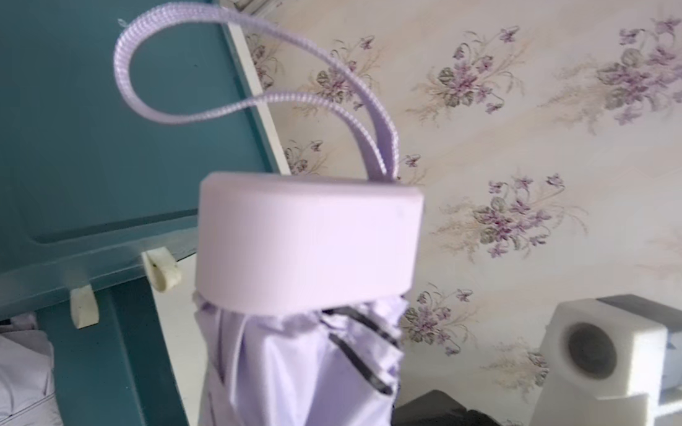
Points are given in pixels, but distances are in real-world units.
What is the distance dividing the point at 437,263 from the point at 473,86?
0.279 m

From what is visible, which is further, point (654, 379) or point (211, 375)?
point (654, 379)

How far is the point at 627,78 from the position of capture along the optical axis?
2.277ft

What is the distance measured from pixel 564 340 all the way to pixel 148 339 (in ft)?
0.997

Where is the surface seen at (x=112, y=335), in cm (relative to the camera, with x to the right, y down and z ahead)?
(-21.4, 10.8, 34.9)

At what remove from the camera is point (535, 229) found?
29.22 inches

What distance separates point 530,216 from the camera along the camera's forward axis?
744 millimetres

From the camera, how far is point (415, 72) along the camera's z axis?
783mm

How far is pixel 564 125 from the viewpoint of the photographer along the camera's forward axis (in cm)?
72.0

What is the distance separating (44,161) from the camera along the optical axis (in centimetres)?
13.5

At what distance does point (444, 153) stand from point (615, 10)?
26.7cm

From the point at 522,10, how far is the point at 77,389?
2.509 feet

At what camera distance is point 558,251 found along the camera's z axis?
2.410 ft

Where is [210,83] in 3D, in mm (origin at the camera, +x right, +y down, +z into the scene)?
(-79, -72, 245)

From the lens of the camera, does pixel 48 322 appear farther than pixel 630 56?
No

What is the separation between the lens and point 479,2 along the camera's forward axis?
74.4 cm

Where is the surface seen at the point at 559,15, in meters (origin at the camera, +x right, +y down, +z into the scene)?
(0.301, -0.260, 0.713)

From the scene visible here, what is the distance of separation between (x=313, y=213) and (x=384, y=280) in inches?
0.88

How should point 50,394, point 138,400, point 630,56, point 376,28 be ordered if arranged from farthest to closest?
point 376,28
point 630,56
point 138,400
point 50,394

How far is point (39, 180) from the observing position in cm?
13.1

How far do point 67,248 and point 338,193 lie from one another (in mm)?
113

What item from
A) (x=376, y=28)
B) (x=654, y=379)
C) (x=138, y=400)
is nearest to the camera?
(x=654, y=379)

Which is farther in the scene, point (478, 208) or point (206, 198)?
point (478, 208)
